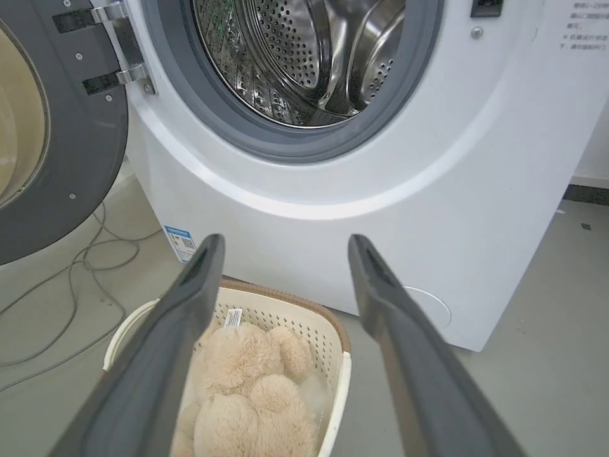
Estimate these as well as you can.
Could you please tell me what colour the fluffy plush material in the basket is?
It is a light peachy beige.
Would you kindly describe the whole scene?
A white front-loading washing machine stands on a grey floor with its round door swung open to the left, revealing a shiny perforated metal drum. In front of it is a cream basket with a brown section of rim, holding fluffy beige plush, and two dark gripper fingers reach in from the bottom of the view. A thin grey cable lies loosely on the floor to the left.
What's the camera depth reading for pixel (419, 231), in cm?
approx. 38.7 cm
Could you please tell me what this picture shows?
A gripper's two fingers are held above a basket of fluffy plush items in front of an open front-loading washing machine.
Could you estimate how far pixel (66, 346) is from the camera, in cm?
approx. 58.5 cm
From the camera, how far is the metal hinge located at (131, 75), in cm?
approx. 40.2 cm
